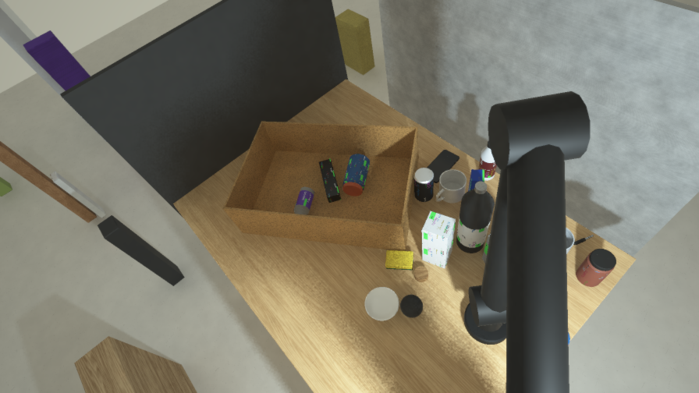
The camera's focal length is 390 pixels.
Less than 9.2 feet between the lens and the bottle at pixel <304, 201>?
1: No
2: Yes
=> 2
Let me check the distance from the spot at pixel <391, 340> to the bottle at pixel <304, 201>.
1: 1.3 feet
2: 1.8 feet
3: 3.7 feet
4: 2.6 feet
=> 2
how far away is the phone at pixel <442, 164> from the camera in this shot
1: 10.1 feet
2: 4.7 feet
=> 2
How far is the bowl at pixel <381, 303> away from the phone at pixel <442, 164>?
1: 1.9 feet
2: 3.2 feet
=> 1
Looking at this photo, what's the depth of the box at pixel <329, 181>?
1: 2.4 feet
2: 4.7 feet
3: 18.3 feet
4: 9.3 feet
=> 2
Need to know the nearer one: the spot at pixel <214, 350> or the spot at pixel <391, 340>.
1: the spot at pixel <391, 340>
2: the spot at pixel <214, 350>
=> 1
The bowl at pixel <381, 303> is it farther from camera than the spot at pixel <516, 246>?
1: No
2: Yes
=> 2
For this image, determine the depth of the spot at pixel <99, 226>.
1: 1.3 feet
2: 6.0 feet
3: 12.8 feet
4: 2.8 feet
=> 2
